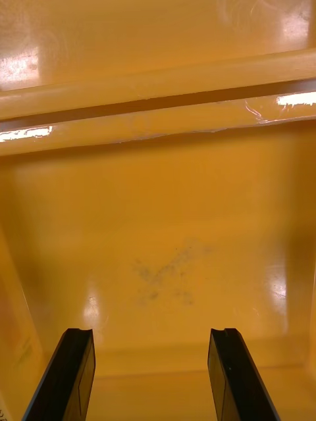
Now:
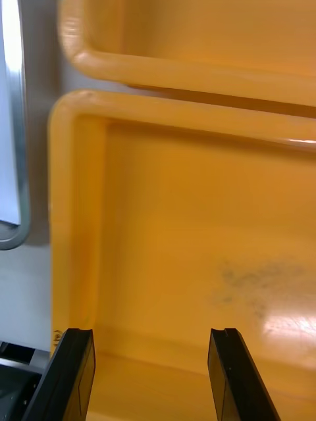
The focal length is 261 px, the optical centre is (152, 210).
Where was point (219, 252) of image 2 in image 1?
[128, 253]
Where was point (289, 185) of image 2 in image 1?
[167, 174]
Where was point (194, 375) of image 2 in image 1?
[152, 376]
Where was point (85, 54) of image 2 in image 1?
out of view
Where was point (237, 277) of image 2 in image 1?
[154, 273]
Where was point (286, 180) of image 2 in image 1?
[162, 170]
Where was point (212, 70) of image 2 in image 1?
[19, 94]
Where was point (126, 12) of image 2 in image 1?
out of view
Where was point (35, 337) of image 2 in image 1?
out of view
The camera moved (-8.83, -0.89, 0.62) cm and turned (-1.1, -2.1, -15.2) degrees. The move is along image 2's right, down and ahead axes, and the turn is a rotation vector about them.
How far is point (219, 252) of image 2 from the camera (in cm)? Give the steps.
In image 1: (128, 253)
Lens distortion: small
Corrected for the turn = (128, 253) rotated by (1.1, 2.1, 15.2) degrees = (128, 241)
Disparity in x = 128 - 219 = -91 px
Pixels from centre = 128 - 152 = -24 px
Depth = (focal length * move right - pixels from centre * move ahead) / disparity = (261 * (-8.83) - (-24) * 0.62) / (-91) = (-2304.63 - (-14.88)) / (-91) = -2289.75 / (-91) = 25.2 cm
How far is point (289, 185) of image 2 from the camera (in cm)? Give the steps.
In image 1: (167, 174)
Lens distortion: small
Corrected for the turn = (167, 174) rotated by (1.1, 2.1, 15.2) degrees = (186, 175)
Disparity in x = 186 - 289 = -103 px
Pixels from centre = 186 - 152 = 34 px
Depth = (focal length * move right - pixels from centre * move ahead) / disparity = (261 * (-8.83) - 34 * 0.62) / (-103) = (-2304.63 - 21.08) / (-103) = -2325.71 / (-103) = 22.6 cm
